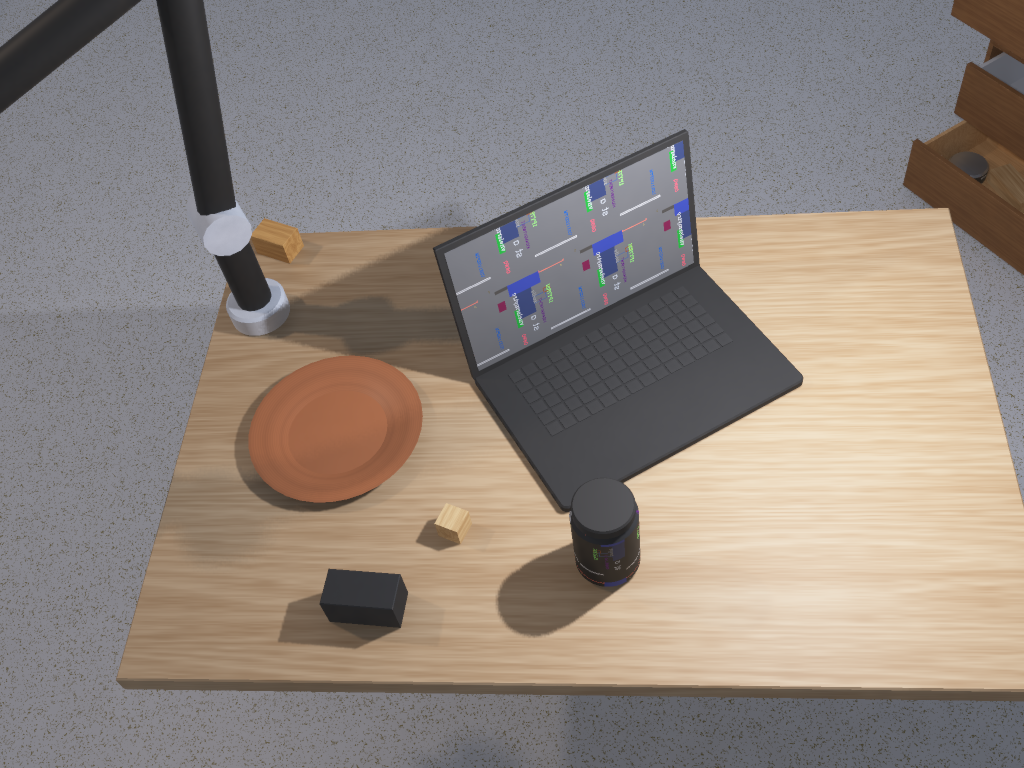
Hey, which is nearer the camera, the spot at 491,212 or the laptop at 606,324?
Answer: The laptop at 606,324.
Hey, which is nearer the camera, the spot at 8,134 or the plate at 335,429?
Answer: The plate at 335,429.
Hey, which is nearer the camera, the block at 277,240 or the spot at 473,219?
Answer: The block at 277,240.
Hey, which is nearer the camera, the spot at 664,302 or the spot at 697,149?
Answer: The spot at 664,302.
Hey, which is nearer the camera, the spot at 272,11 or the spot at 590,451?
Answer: The spot at 590,451.
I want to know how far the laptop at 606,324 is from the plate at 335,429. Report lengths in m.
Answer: 0.37 m.
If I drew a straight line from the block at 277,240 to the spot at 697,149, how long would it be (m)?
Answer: 1.35 m.
